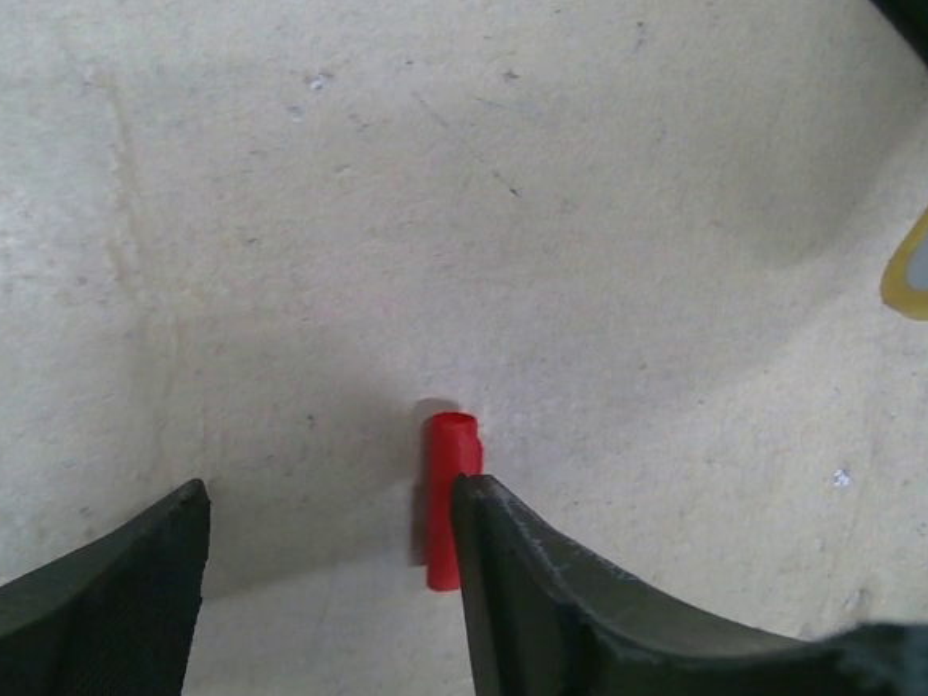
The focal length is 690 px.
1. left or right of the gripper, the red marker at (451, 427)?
right
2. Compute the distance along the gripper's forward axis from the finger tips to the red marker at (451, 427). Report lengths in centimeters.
1.7
